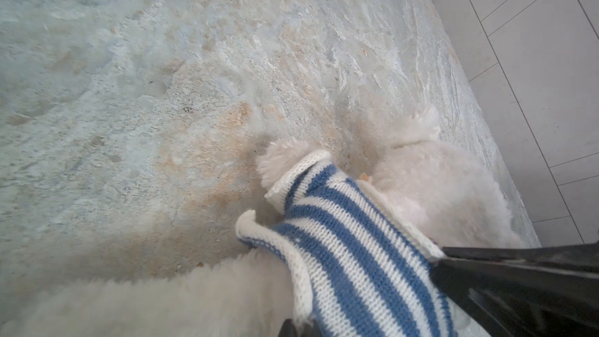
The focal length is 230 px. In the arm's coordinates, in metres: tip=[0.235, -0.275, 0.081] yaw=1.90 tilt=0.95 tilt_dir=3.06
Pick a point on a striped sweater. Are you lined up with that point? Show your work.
Striped sweater: at (355, 263)
Where the gripper would land if lowered straight down: (242, 318)
Offset right in the image ~ 0.024 m
Offset up in the image ~ 0.024 m
Image right, in the arm's axes = (cos(yaw), sin(yaw)) = (cos(1.90), sin(1.90)) = (-0.323, 0.946)
Image up, in the arm's axes = (-sin(yaw), cos(yaw)) = (-0.946, -0.323)
Move = offset right * image right + offset up * image up = 0.024 * (-0.323, 0.946) + 0.024 * (-0.946, -0.323) = (-0.030, 0.015) m
Goal = tip + move = (0.235, -0.275) + (-0.030, 0.015) = (0.205, -0.260) m
Distance to move = sqrt((-0.030)**2 + 0.015**2) = 0.034 m
Lined up (within 0.02 m)? 0.034 >= 0.02, so no
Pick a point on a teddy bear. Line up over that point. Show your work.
Teddy bear: at (122, 328)
Where the gripper would land if lowered straight down: (242, 318)
Offset right in the image ~ -0.064 m
Offset up in the image ~ -0.001 m
Image right, in the arm's axes = (cos(yaw), sin(yaw)) = (cos(1.90), sin(1.90)) = (-0.323, 0.946)
Image up, in the arm's axes = (-sin(yaw), cos(yaw)) = (-0.946, -0.323)
Move = offset right * image right + offset up * image up = -0.064 * (-0.323, 0.946) + (-0.001) * (-0.946, -0.323) = (0.022, -0.060) m
Goal = tip + move = (0.235, -0.275) + (0.022, -0.060) = (0.257, -0.335) m
Distance to move = sqrt(0.022**2 + (-0.060)**2) = 0.064 m
Lined up before moving (within 0.02 m)? 0.064 >= 0.02, so no
